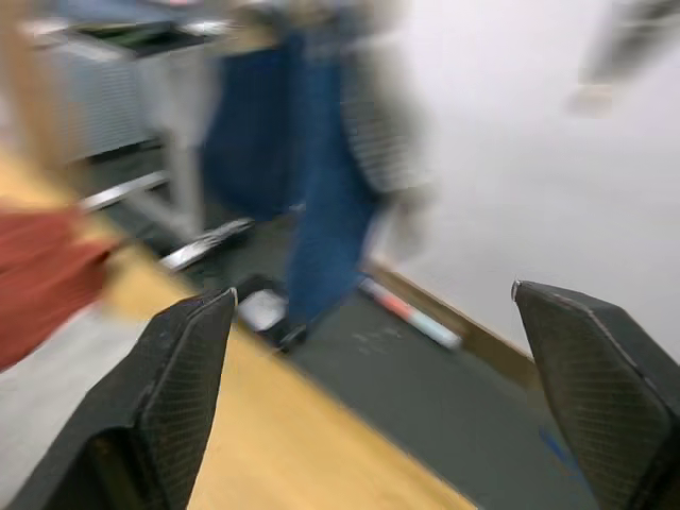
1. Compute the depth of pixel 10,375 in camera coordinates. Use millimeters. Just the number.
230
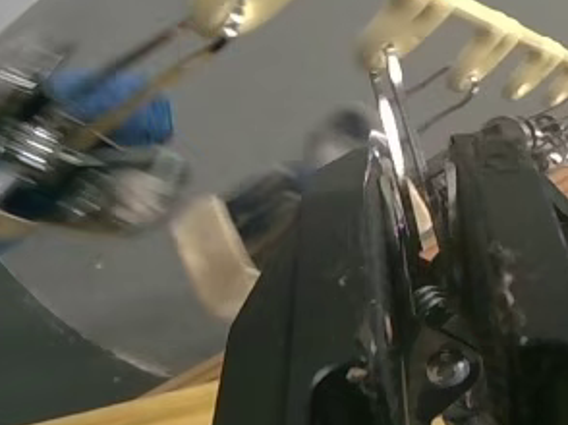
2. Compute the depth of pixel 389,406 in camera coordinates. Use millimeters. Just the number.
66
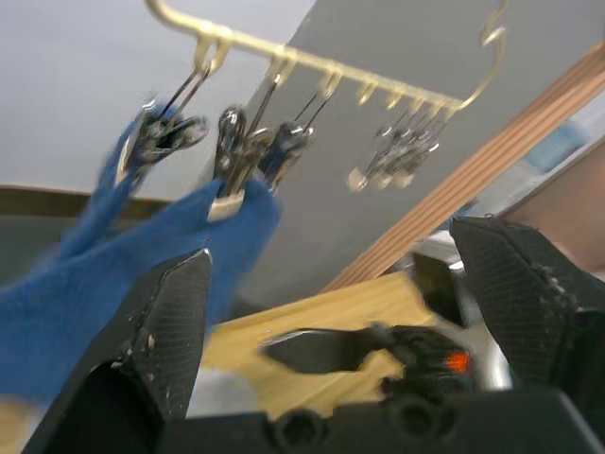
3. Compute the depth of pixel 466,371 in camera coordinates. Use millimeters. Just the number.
191
